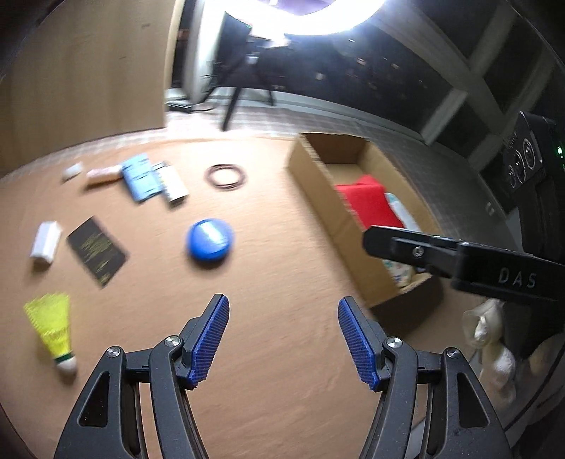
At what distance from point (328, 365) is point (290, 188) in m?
0.243

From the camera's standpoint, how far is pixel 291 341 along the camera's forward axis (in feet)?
0.675

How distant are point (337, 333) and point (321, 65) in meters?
0.600

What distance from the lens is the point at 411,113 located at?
62.7 cm

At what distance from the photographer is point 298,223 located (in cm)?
28.6

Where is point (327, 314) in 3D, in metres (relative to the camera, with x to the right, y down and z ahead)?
(0.050, 0.083, 0.233)

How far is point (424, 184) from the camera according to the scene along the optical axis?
1.629ft

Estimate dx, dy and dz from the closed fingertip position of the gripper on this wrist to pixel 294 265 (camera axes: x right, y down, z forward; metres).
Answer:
(0.012, -0.006, 0.122)

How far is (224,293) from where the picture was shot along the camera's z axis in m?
0.212

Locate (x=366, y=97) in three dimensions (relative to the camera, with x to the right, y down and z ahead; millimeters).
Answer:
(261, -456, 542)

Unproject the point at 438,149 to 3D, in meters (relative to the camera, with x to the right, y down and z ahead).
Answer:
(0.753, -0.449, 0.791)

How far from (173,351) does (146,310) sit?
0.147 metres

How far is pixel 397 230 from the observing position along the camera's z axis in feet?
0.355

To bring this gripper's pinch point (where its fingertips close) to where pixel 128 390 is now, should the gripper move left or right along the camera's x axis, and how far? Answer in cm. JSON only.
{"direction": "left", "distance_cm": 5.3}

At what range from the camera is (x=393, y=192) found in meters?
0.346

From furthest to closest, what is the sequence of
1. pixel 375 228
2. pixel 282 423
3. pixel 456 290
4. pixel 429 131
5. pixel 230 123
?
pixel 429 131 → pixel 230 123 → pixel 282 423 → pixel 375 228 → pixel 456 290

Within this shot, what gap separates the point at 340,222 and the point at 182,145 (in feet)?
0.889

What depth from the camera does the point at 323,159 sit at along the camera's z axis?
355mm

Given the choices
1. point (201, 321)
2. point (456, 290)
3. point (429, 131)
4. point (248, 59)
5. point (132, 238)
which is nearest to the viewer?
point (456, 290)

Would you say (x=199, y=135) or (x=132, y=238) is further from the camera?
(x=199, y=135)

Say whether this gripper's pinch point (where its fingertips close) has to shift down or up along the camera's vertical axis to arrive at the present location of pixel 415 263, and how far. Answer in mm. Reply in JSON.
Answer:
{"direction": "up", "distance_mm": 24}

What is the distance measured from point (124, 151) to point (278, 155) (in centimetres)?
26.8

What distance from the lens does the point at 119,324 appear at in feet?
0.523

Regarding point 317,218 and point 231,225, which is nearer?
point 231,225

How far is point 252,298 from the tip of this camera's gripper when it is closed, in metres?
0.097

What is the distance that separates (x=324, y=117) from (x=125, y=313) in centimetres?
59.3

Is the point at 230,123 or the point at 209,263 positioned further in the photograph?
the point at 230,123
